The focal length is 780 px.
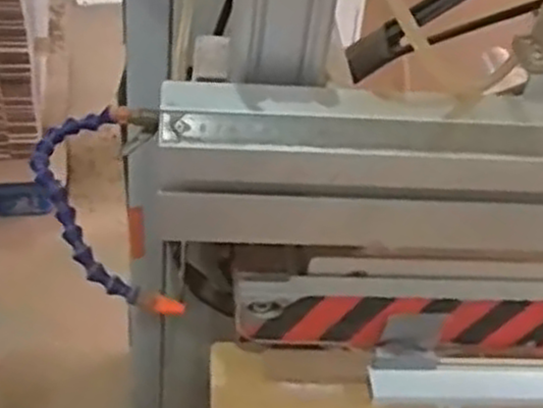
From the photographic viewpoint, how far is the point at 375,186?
526mm

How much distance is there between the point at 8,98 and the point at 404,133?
1.596 m

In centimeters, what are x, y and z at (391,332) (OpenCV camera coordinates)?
(9.5, 10.2, 62.6)

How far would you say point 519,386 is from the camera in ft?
2.098

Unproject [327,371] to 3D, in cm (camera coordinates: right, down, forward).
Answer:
(4.5, 13.6, 63.9)

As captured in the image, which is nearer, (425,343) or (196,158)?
(196,158)

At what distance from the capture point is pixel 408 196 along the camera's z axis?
0.537 m

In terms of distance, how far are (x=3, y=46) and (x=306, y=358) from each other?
1429 mm

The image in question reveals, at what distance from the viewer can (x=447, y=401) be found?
2.065 feet

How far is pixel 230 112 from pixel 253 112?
0.014m

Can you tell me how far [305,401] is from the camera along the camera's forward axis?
0.622 m

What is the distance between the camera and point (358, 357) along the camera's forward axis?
25.15 inches

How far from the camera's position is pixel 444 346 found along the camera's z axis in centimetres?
63.4

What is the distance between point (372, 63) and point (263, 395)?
306 millimetres

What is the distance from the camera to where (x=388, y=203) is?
54.2cm

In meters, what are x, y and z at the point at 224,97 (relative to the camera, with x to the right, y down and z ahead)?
(-0.031, -0.069, 0.502)

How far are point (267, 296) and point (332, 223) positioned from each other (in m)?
0.084

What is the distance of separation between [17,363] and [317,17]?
4.536 ft

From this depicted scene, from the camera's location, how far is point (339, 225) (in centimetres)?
55.4
